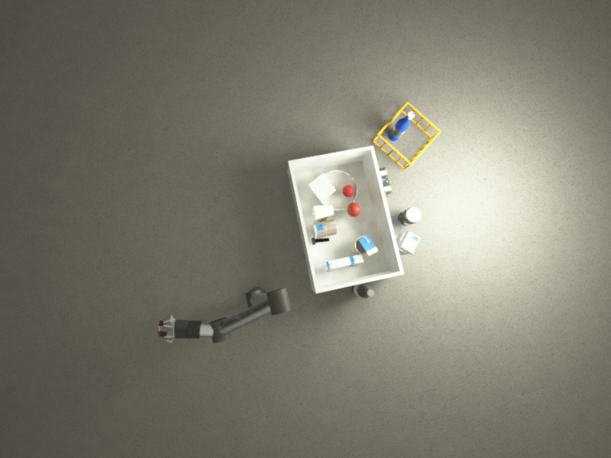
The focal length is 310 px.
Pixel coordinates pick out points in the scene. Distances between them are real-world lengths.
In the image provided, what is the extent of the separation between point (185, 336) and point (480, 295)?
1.391m

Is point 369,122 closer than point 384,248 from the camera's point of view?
No

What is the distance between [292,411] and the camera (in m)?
1.447

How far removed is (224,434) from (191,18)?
2.053 m

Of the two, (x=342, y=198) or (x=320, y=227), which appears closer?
(x=320, y=227)

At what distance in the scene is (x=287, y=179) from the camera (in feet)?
5.170

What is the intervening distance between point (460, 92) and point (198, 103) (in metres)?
1.393

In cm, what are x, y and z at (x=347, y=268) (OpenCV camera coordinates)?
(20.5, 19.3, 154.2)

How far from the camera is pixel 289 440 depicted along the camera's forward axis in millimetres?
1432

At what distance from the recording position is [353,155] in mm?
1489

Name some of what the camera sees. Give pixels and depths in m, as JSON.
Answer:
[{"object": "bottle", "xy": [362, 291], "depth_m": 1.370}, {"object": "bowl", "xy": [339, 184], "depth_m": 1.584}, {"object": "box", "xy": [343, 263], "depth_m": 1.443}]

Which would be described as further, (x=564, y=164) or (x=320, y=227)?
(x=564, y=164)

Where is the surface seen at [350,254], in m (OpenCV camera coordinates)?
(0.225, 0.127, 1.552)

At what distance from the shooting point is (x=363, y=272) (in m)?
1.546

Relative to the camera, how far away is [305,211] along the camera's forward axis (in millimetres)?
1560

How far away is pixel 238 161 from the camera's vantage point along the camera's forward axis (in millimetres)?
1568

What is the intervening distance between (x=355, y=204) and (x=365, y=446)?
1.123 metres

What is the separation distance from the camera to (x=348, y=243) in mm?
1558
